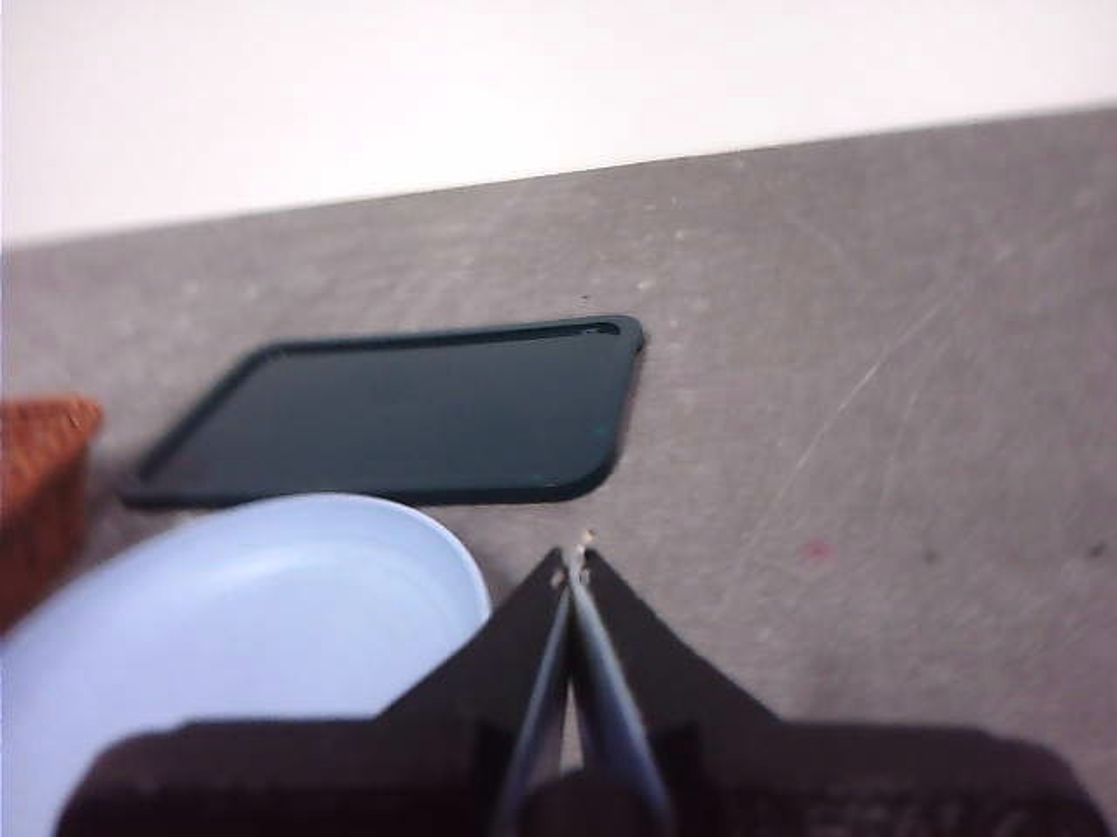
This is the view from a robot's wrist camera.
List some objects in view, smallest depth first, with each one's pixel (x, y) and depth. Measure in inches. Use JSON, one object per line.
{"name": "white plate", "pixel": [306, 605], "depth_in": 12.8}
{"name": "brown wicker basket", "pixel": [44, 442], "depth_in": 15.4}
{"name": "black cutting board", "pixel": [531, 412], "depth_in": 15.8}

